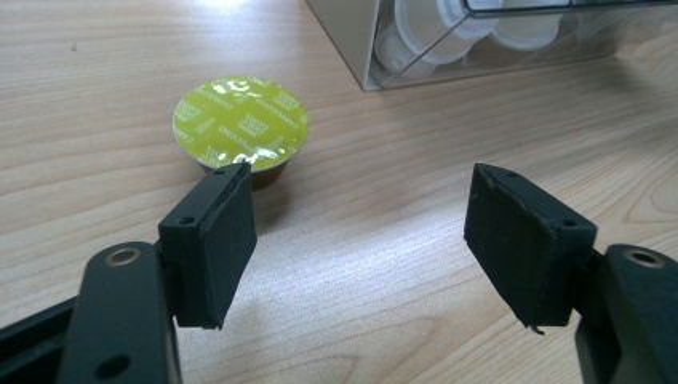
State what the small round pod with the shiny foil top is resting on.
On a light wooden surface.
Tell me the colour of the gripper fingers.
The gripper fingers are black.
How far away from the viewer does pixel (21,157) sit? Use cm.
15.2
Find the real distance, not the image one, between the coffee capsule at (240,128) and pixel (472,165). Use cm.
13.3
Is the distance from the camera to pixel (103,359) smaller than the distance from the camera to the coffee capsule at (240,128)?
yes
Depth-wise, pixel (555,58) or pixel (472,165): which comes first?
pixel (472,165)
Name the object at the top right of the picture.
It is a storage box with a clear front, holding white cup-shaped items.
